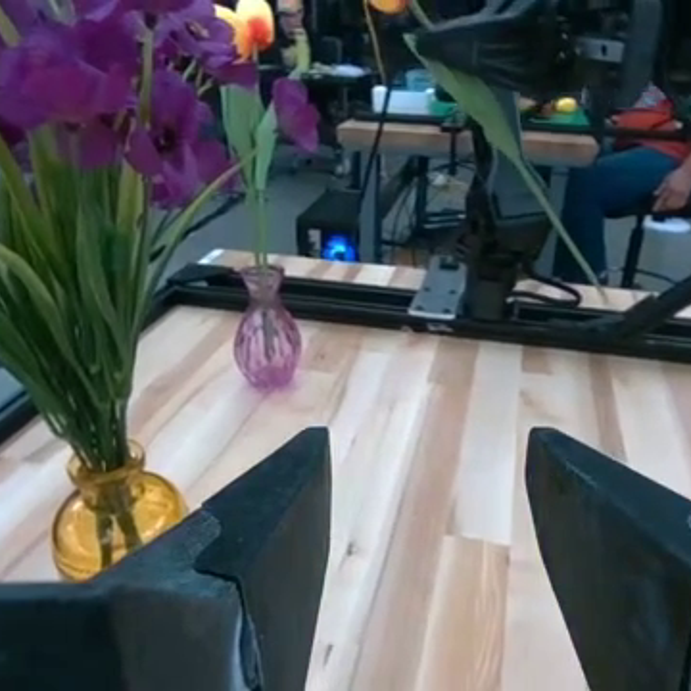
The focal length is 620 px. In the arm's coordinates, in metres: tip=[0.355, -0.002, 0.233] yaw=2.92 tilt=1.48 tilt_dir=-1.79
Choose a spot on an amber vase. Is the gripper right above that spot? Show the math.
Amber vase: at (125, 505)
Where the gripper would land: below the picture
Error right in the picture ≈ -0.122 m
Error up in the picture ≈ 0.141 m
Picture right, in the arm's axes = (cos(yaw), sin(yaw)) = (cos(2.92), sin(2.92)) = (-0.976, 0.220)
Picture up, in the arm's axes = (-sin(yaw), cos(yaw)) = (-0.220, -0.976)
Move = error right × picture right + error up × picture up = -0.122 × (-0.976, 0.220) + 0.141 × (-0.220, -0.976) = (0.088, -0.164) m
Goal = tip + move = (0.355, -0.002) + (0.088, -0.164) = (0.443, -0.166) m
Length of the move = √(0.088² + (-0.164)²) = 0.186 m
Lined up (within 0.02 m)? 0.186 ≥ 0.02, so no
